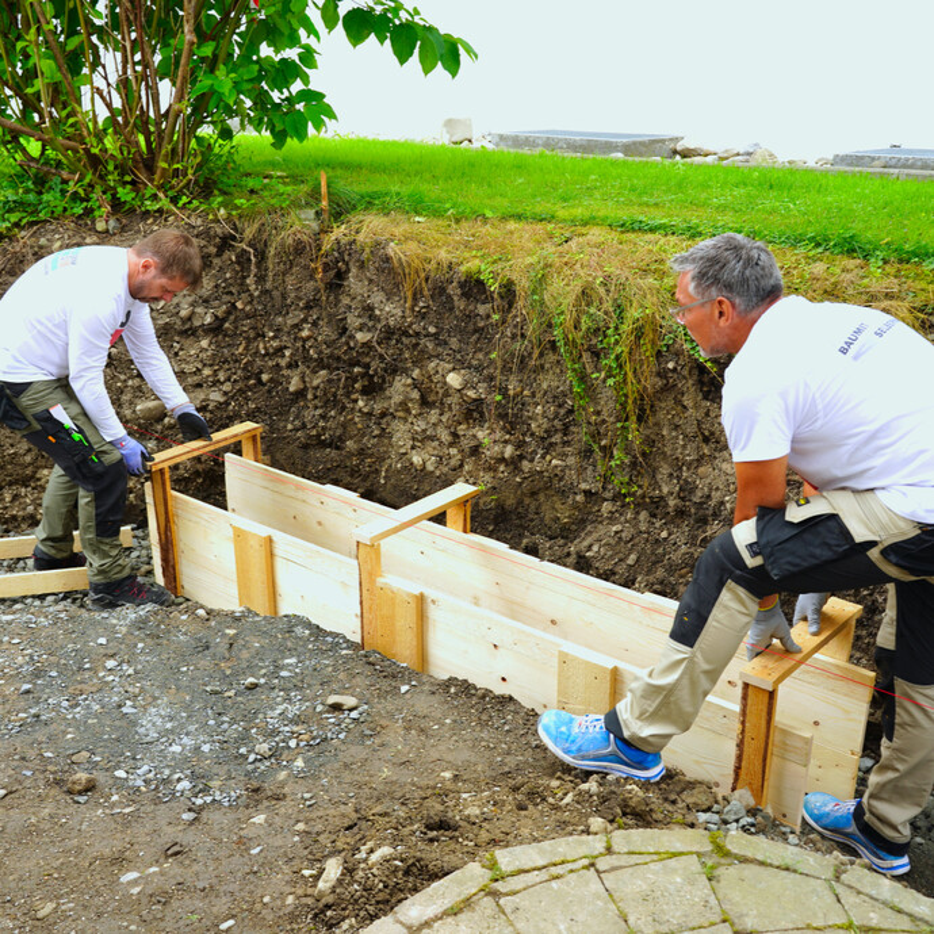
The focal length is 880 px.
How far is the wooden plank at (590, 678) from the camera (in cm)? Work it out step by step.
Edges: (585, 655), (585, 714)
Actual span ≈ 21.5 cm
Apparent span = 714 - 655 = 59 px
Distance = focal length × actual span / apparent span = 880 × 21.5 / 59 = 320.7 cm
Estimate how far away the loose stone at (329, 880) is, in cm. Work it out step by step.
Edges: (338, 856), (320, 898)
Actual span ≈ 12.8 cm
Apparent span = √((338 - 320)² + (898 - 856)²) = 46 px
Distance = focal length × actual span / apparent span = 880 × 12.8 / 46 = 244.9 cm
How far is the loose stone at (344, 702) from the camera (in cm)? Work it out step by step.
Edges: (324, 701), (360, 703)
Actual span ≈ 14.0 cm
Apparent span = √((360 - 324)² + (703 - 701)²) = 36 px
Distance = focal length × actual span / apparent span = 880 × 14.0 / 36 = 342.2 cm
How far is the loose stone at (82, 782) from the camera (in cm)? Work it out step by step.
Edges: (65, 784), (97, 784)
Actual span ≈ 10.7 cm
Apparent span = 97 - 65 = 32 px
Distance = focal length × actual span / apparent span = 880 × 10.7 / 32 = 294.2 cm
